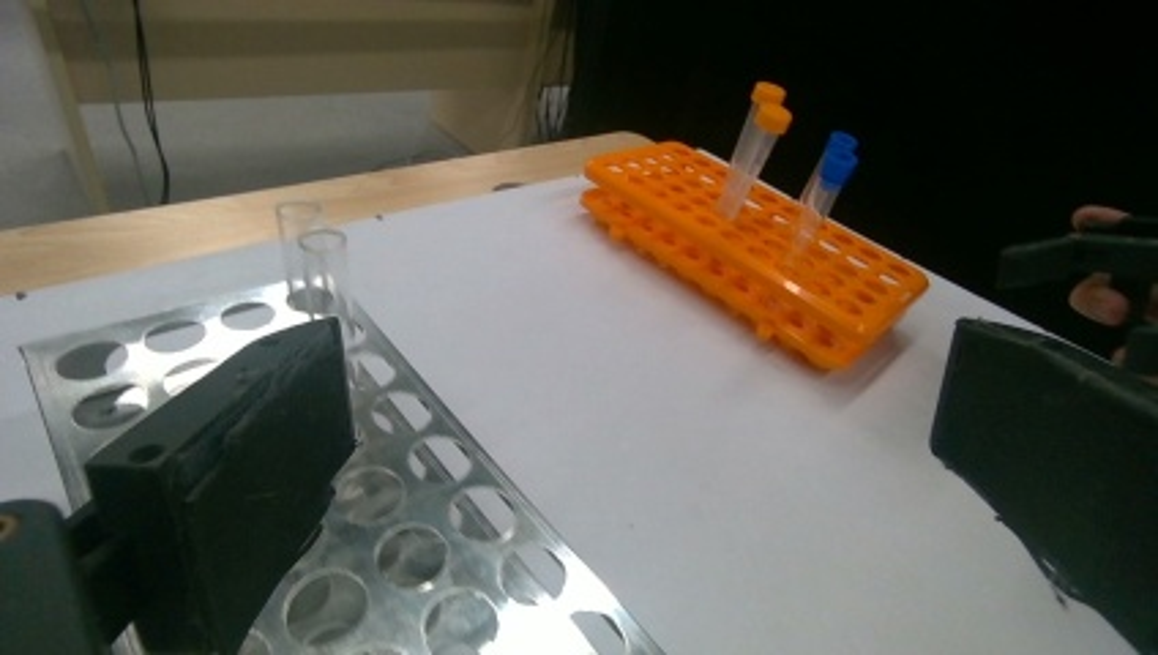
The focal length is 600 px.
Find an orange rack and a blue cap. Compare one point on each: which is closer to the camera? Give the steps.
Orange rack: at (823, 301), depth ~ 36.1 cm
Blue cap: at (837, 165), depth ~ 32.6 cm
Comparison: 32.6 < 36.1
Closer to the camera: blue cap
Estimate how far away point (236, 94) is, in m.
1.37
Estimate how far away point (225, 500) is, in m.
0.06
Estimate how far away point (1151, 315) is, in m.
0.32
